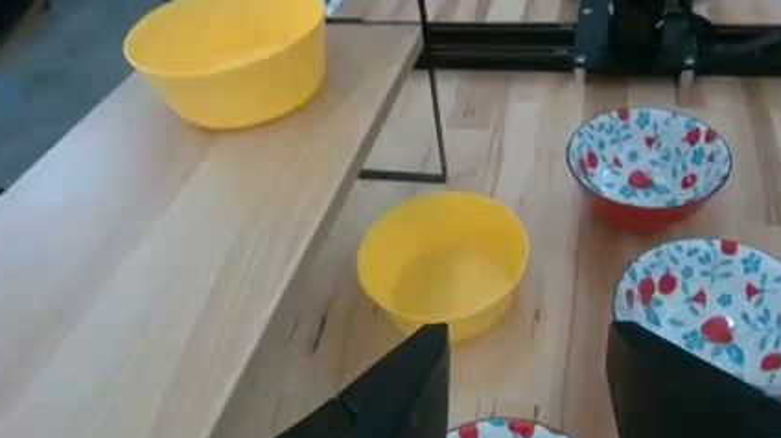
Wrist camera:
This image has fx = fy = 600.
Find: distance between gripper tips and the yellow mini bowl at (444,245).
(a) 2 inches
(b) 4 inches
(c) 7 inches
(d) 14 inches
d
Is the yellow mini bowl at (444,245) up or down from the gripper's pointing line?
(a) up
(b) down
b
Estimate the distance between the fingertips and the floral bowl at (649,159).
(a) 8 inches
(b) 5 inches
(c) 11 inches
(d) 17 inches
d
